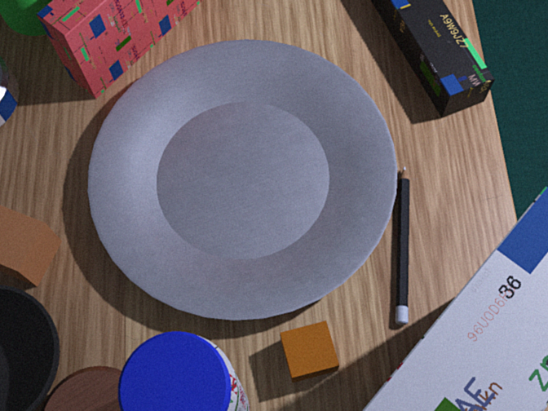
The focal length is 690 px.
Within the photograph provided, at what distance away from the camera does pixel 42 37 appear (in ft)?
2.192

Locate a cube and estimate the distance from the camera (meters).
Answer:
(17, 245), 0.537 meters

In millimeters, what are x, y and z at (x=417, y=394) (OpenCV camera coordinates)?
(66, 87, 320)

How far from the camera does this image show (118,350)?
54.7cm

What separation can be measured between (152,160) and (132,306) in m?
0.131

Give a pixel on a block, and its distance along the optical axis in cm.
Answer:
(309, 351), 51.6 cm

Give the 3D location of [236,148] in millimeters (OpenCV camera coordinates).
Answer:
(-34, -50, 609)

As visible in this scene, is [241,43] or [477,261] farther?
[241,43]

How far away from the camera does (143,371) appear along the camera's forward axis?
38.8 centimetres

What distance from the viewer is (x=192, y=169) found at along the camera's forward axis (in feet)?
1.977

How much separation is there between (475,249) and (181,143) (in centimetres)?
26.9

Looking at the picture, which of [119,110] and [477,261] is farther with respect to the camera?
[119,110]

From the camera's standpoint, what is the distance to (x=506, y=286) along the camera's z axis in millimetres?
338

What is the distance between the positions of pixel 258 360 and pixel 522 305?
0.256 metres

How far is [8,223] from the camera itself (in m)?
0.545

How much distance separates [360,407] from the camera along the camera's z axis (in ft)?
1.722

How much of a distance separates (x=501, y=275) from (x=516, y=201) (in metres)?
1.076

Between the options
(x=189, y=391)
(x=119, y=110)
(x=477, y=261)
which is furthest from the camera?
(x=119, y=110)

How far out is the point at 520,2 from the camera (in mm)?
1536

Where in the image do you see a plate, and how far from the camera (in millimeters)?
(242, 179), 597 millimeters
